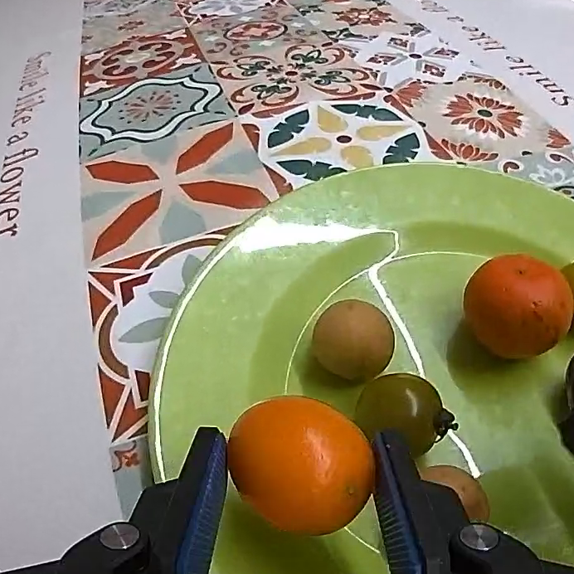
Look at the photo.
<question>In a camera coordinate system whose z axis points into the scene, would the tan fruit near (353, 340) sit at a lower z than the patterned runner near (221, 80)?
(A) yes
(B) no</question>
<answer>(A) yes</answer>
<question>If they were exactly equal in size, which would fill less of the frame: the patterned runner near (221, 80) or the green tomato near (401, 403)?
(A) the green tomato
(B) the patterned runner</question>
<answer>(B) the patterned runner</answer>
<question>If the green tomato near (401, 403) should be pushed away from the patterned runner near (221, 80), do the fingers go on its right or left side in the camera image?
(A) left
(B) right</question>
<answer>(A) left</answer>
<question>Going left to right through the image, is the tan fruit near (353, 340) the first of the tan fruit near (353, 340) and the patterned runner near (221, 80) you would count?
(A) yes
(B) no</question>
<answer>(B) no</answer>
